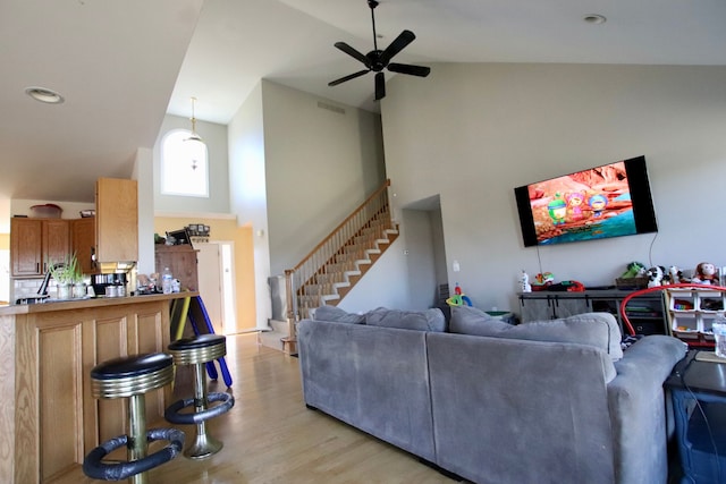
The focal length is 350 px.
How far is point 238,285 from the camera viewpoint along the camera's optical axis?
27.9 ft

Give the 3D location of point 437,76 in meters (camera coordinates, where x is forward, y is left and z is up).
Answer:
(6.38, -1.34, 2.99)

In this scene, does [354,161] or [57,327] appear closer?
[57,327]

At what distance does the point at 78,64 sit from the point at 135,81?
0.34m

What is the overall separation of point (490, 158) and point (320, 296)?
364 centimetres

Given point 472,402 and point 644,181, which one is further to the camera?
point 644,181

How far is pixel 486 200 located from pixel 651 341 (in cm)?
403

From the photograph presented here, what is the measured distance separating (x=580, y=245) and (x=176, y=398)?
203 inches

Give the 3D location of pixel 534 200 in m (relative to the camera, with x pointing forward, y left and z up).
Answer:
(5.07, -2.47, 0.60)

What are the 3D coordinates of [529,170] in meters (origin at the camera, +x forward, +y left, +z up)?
(5.19, -2.44, 1.05)

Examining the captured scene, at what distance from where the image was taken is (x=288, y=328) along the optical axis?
591 centimetres

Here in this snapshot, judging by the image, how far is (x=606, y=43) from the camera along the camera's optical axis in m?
3.68

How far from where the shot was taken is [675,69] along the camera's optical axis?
3.92 m

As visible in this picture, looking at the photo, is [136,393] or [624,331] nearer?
[136,393]

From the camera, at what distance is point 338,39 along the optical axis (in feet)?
20.4

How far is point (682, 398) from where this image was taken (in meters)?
1.47

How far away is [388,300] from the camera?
6977 millimetres

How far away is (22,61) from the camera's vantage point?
2.21m

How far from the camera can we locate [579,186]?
4594 millimetres

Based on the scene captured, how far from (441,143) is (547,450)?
5540 millimetres

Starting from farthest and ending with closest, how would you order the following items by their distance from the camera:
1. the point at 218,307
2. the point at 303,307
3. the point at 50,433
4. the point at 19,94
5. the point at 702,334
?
the point at 218,307, the point at 303,307, the point at 702,334, the point at 19,94, the point at 50,433

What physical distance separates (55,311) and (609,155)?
223 inches

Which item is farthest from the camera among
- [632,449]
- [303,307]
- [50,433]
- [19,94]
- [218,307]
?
[218,307]
